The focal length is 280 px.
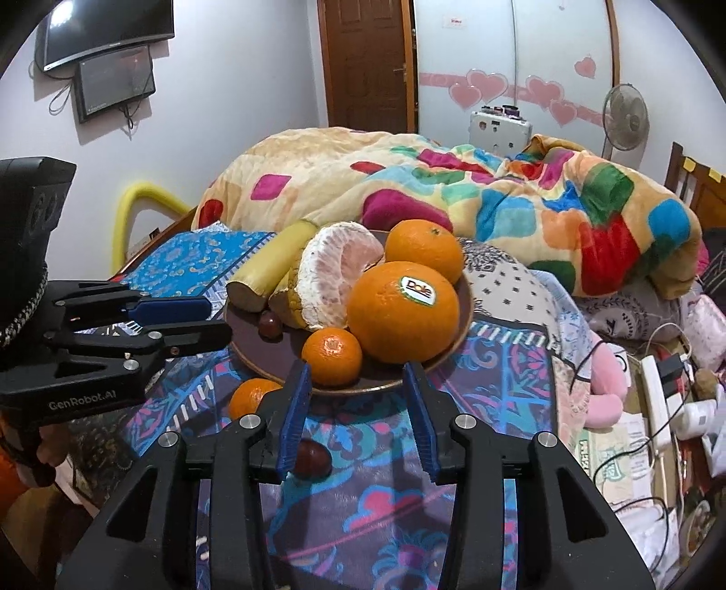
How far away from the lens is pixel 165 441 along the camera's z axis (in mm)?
58

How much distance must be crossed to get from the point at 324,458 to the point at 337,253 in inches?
5.18

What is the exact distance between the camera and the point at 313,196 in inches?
20.92

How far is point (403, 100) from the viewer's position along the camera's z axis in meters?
2.014

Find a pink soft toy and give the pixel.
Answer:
(604, 390)

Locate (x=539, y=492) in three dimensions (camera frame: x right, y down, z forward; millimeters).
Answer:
(47, 49, 47)

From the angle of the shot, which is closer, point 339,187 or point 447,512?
point 447,512

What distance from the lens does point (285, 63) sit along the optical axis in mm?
1638

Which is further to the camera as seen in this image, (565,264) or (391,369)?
(565,264)

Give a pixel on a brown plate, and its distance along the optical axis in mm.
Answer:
(254,359), 169 mm

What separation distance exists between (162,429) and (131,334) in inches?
5.32

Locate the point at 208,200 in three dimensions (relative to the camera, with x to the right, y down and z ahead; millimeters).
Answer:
(-410, -280, 672)

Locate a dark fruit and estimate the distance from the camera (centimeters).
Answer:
[313,459], 12.2 centimeters

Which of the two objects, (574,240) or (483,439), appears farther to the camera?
(574,240)

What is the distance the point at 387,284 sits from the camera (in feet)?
0.477

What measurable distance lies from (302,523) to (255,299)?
0.502 feet

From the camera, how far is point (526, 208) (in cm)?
44.3

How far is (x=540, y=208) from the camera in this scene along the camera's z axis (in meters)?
0.439

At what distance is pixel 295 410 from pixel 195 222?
78.7 cm

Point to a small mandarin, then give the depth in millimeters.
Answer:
(332,356), 144 millimeters

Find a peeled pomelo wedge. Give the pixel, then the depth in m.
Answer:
(327, 277), 0.180 m

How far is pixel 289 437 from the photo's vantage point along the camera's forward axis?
74mm
